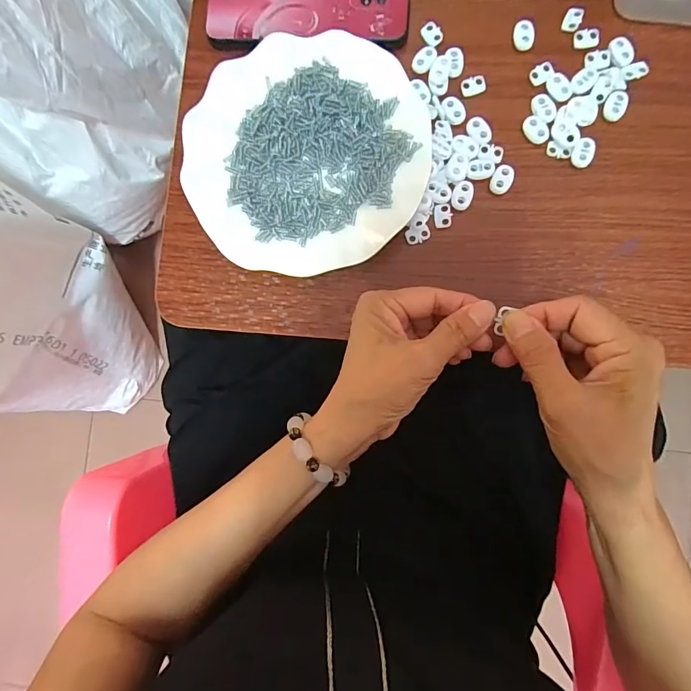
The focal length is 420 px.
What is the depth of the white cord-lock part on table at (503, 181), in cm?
32.1
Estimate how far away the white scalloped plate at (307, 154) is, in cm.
32.0
